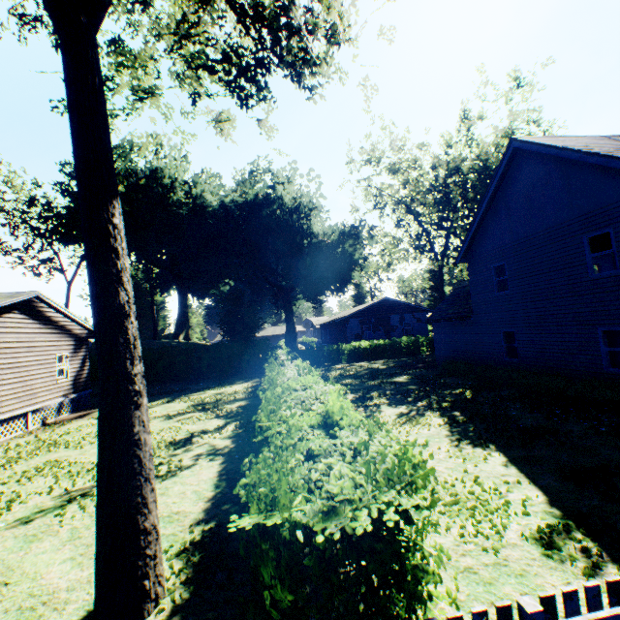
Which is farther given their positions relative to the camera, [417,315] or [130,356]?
[417,315]

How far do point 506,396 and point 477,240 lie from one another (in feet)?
30.1

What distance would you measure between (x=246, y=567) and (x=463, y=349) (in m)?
18.8

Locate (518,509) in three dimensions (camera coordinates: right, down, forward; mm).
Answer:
(3670, 3499, 5449)

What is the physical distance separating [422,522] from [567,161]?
1552cm

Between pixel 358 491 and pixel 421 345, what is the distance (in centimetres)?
3250

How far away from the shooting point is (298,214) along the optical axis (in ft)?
130

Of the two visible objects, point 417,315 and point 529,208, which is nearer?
point 529,208

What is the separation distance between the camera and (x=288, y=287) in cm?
4397

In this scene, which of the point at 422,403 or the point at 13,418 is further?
the point at 13,418

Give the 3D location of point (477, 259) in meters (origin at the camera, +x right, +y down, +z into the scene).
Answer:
(9.68, -2.95, 17.95)

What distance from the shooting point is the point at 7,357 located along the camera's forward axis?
1398 centimetres

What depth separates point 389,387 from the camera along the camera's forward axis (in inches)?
672

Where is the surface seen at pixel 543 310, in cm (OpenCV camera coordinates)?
(1047, 2, 1387)

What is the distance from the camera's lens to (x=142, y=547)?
405cm

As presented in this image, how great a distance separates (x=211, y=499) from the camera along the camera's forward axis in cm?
678

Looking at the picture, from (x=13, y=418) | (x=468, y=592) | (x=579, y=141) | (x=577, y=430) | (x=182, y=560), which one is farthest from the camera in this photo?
(x=13, y=418)

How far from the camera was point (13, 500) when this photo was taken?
7633 millimetres

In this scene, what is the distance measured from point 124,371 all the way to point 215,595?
329cm

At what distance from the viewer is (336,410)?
4.16 meters

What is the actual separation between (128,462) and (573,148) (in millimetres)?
16189

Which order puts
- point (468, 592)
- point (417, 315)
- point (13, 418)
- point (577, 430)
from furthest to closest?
point (417, 315), point (13, 418), point (577, 430), point (468, 592)

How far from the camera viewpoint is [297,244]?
3722 centimetres
